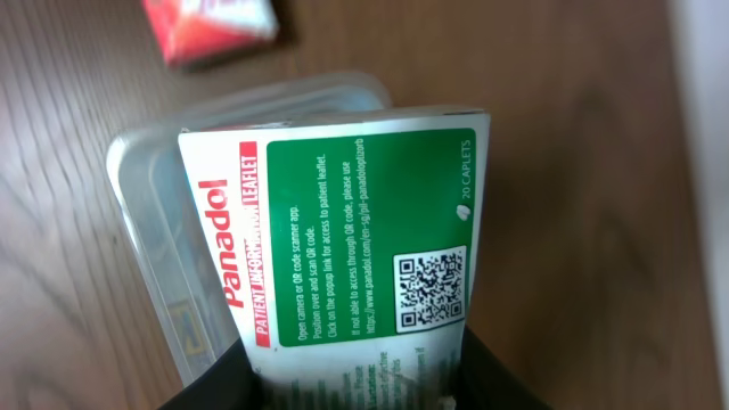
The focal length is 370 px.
- Say which is more distant from the camera: point <571, 149> or point <289, 62>.
a. point <571, 149>
b. point <289, 62>
- a
- closer one? point <340, 205> / point <457, 18>
a. point <340, 205>
b. point <457, 18>
- a
- What's the depth of point <131, 357> in this frame?
a. 10.4 inches
b. 4.8 inches
c. 7.1 inches
- a
- Please tell me the depth of point <60, 346> as seen from the camera.
a. 6.3 inches
b. 10.0 inches
c. 2.5 inches
d. 3.9 inches
- b
- Let me know the depth of point <281, 22>.
a. 16.6 inches
b. 10.0 inches
c. 27.5 inches
- b
- Point <131, 357> from point <457, 18>, distance?
a. 24.3 inches
b. 13.6 inches
- b
